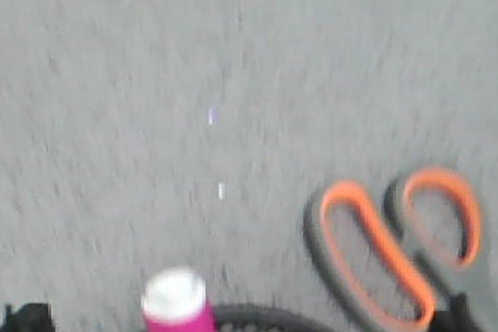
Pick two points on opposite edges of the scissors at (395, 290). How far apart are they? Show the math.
Physical size ≈ 6.1 cm
Edge pixels: (347, 308), (484, 259)
Apparent size = √((484 - 347)² + (308 - 259)²) = 145 px
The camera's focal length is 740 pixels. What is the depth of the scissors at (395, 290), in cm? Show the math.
Distance from the camera = focal length × physical size / apparent size = 740 × 6.1 / 145 = 31.1 cm
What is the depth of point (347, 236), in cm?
30.6
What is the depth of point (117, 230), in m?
0.30
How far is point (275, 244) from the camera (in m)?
0.30
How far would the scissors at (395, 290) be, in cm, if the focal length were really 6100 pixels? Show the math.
Distance from the camera = focal length × physical size / apparent size = 6100 × 6.1 / 145 = 256.6 cm
